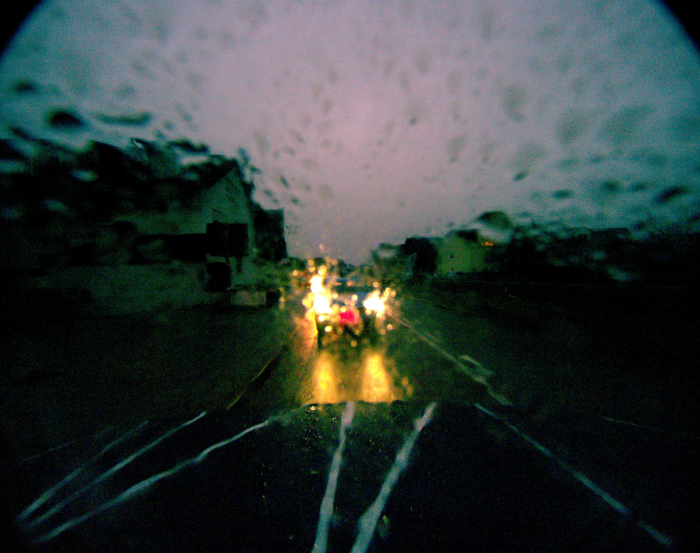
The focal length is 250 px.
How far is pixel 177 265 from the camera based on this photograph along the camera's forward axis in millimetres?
11050

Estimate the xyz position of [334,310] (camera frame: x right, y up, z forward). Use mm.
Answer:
(-432, -802, 6333)

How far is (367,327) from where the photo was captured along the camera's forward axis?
248 inches

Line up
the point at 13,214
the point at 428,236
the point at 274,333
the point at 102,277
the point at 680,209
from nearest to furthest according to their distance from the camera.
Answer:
1. the point at 274,333
2. the point at 102,277
3. the point at 680,209
4. the point at 13,214
5. the point at 428,236

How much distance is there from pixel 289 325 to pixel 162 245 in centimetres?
890

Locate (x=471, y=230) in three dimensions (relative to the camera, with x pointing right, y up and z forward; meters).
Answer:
(21.38, 8.57, 43.55)

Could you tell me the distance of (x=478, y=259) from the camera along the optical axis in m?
40.2

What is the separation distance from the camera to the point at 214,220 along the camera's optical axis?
1599cm

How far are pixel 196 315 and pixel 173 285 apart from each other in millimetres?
2166

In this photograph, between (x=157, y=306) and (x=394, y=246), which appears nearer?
(x=157, y=306)

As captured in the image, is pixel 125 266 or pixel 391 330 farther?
pixel 125 266

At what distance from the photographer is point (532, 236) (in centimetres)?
3364

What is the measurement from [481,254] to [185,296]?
4045 cm

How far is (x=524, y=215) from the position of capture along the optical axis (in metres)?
33.8

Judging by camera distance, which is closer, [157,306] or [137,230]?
[157,306]

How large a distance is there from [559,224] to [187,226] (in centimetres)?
3968

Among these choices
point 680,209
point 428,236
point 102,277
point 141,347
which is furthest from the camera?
point 428,236

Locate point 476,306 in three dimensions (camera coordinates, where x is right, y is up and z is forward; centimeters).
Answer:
(539, -116, 1060)

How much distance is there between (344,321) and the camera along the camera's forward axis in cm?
618

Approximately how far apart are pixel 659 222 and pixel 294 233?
2387 cm

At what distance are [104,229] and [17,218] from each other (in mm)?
4465

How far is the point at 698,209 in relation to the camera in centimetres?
1135

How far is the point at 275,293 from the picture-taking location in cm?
1978
